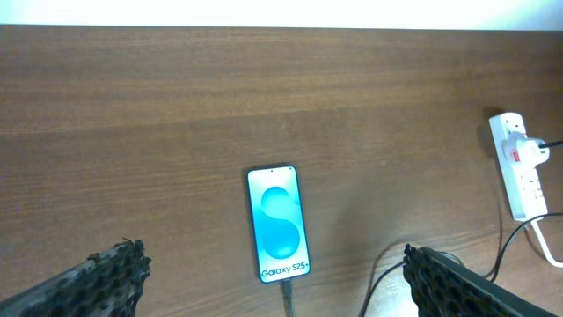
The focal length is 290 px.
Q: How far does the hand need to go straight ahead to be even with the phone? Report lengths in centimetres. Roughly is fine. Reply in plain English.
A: Measured along the approach axis, the fingertips are short of the phone by 25 cm.
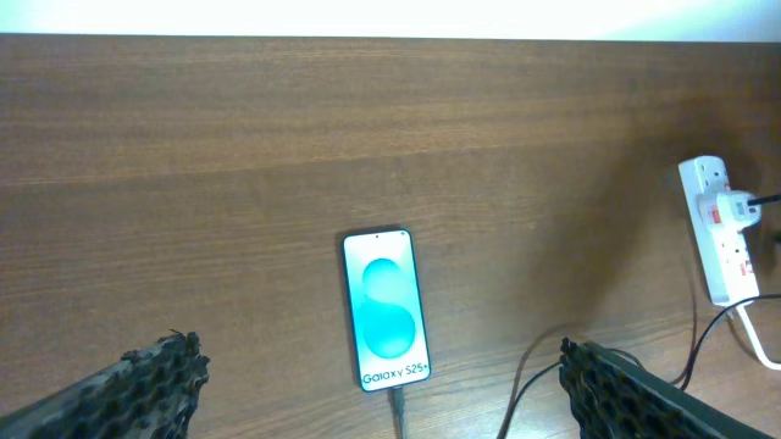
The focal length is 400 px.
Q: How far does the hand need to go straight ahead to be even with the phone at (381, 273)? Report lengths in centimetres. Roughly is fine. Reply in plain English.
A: Measured along the approach axis, the fingertips are short of the phone by 28 cm.
